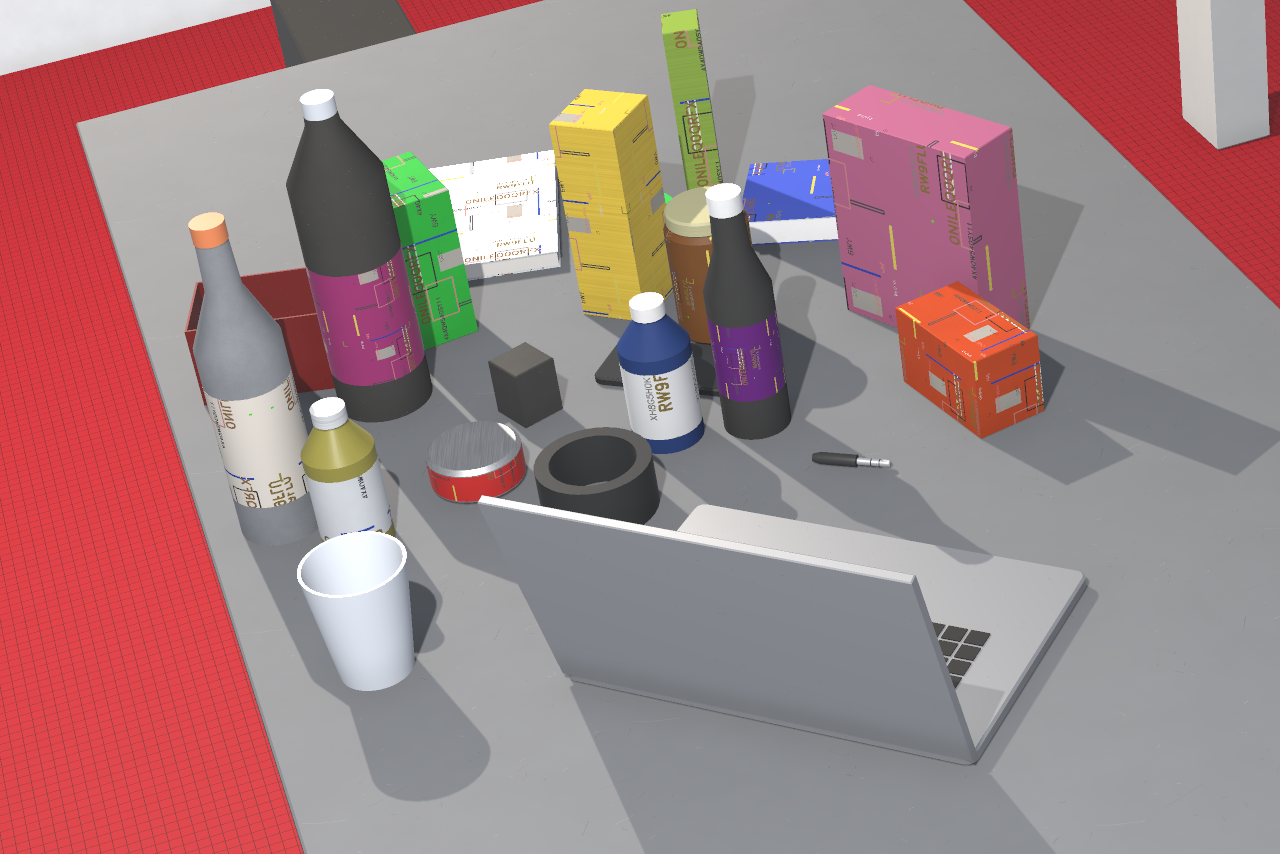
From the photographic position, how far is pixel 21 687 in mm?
4066

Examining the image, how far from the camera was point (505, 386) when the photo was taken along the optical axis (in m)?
2.65

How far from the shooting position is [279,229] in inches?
119.82

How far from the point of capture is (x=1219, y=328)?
2.62 m

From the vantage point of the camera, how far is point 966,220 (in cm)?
255.9

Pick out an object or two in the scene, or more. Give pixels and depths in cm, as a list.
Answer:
- can [475,461]: 255.3 cm
- block [525,384]: 263.1 cm

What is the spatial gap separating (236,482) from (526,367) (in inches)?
11.16

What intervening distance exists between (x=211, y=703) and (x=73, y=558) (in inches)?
18.31

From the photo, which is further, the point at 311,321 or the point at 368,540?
the point at 311,321

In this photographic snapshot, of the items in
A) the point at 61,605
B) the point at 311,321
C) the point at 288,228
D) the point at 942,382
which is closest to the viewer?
the point at 942,382

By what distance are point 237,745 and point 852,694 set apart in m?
1.87

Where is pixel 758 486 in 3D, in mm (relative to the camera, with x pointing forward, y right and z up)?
(2519, 101, -51)

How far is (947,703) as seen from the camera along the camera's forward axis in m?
2.12

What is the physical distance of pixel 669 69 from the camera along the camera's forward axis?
2.84 metres

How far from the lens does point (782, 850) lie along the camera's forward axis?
212.5 cm

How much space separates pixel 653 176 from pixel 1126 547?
2.064 feet

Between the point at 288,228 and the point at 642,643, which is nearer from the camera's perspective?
the point at 642,643

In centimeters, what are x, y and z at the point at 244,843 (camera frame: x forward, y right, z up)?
(371.3, -49.7, -52.3)
